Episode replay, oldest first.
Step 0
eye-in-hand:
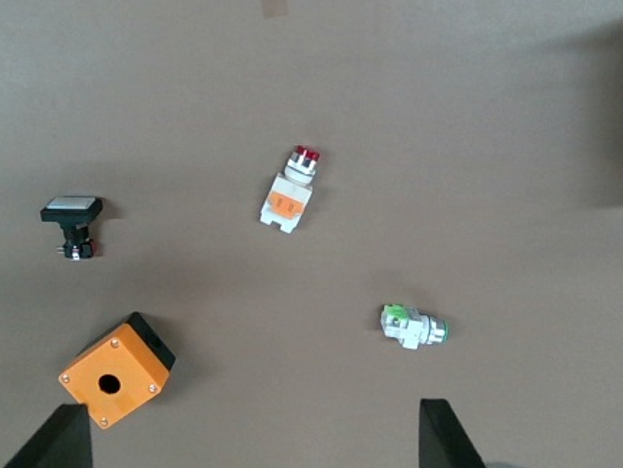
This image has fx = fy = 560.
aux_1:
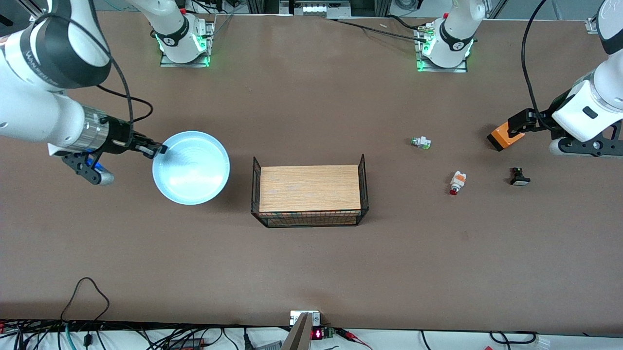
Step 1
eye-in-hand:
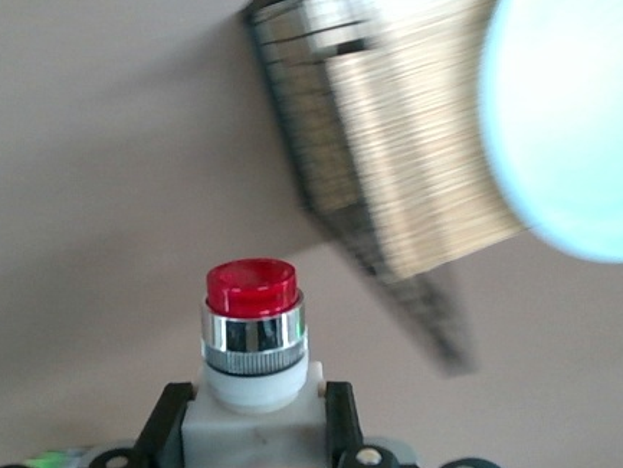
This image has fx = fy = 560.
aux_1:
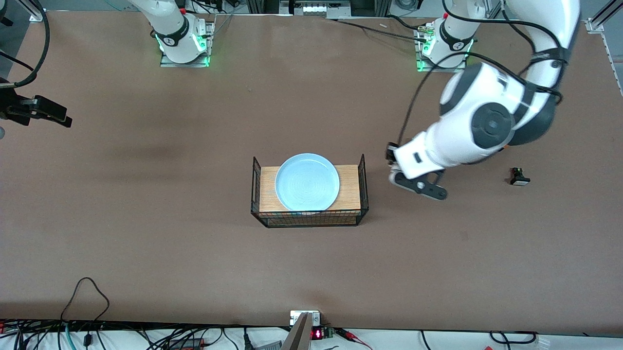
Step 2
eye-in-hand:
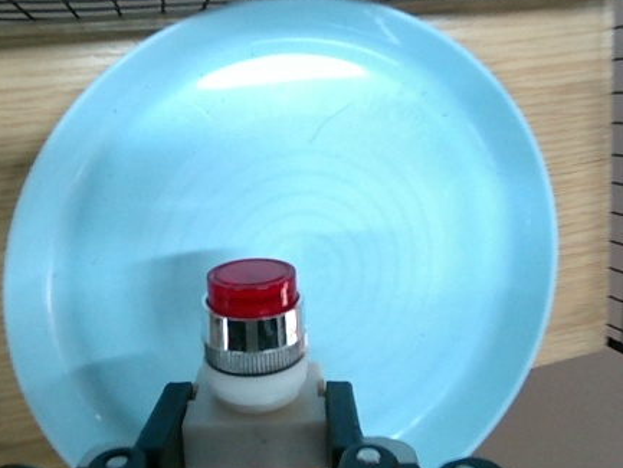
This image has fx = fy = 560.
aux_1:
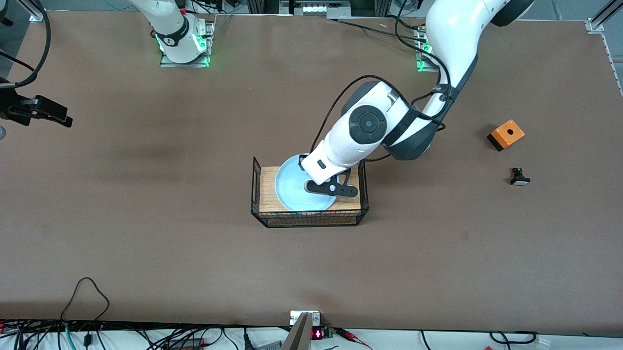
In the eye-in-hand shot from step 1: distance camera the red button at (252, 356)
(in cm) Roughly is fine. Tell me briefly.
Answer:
The red button at (252, 356) sits 14 cm from the camera.
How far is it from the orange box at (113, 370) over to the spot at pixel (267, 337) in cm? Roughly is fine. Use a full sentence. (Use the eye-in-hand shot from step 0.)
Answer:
Measured point to point, the orange box at (113, 370) and the spot at pixel (267, 337) are 16 cm apart.
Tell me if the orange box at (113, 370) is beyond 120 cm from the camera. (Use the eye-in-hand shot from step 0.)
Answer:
no
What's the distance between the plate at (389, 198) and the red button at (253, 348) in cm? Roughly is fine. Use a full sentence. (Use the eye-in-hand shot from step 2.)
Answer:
Measured point to point, the plate at (389, 198) and the red button at (253, 348) are 9 cm apart.
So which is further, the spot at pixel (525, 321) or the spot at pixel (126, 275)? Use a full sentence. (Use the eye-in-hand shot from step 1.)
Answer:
Between the spot at pixel (126, 275) and the spot at pixel (525, 321), the one that lies farther from the camera is the spot at pixel (525, 321).
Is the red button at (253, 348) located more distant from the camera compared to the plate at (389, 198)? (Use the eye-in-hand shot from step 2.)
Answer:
no
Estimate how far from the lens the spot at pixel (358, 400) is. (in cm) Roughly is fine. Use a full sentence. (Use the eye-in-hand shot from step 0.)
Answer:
From the lens, the spot at pixel (358, 400) is about 62 cm away.
